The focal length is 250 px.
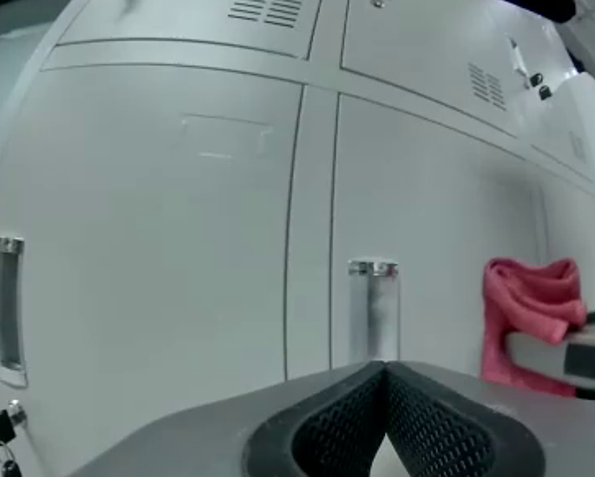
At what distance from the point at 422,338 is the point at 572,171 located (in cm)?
43.4

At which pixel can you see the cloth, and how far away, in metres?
(531, 317), 0.094 metres

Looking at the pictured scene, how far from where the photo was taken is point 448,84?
8.82 inches

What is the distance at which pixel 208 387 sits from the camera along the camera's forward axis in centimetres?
15.3

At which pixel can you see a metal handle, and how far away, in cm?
[372, 307], 17.4 cm

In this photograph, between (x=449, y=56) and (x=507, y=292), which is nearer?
(x=507, y=292)

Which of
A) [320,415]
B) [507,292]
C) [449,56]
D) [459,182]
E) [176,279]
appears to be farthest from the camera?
[449,56]

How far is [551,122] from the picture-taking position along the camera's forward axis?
26.1 centimetres

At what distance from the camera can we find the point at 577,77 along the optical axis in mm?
295

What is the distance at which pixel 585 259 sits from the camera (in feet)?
0.74

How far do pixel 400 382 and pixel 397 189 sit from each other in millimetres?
154

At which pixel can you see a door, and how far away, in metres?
(158,233), 0.164 metres

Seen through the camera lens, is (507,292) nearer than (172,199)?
Yes

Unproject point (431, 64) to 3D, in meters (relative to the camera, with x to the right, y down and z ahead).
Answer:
(0.143, -0.209, 0.225)

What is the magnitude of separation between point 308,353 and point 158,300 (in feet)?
0.34

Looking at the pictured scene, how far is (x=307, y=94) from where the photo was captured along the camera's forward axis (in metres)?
0.19

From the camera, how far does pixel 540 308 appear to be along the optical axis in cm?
9.3

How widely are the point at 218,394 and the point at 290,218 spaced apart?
12.8cm

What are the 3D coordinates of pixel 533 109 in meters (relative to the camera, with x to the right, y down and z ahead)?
(0.364, -0.223, 0.254)

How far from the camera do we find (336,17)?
8.48 inches
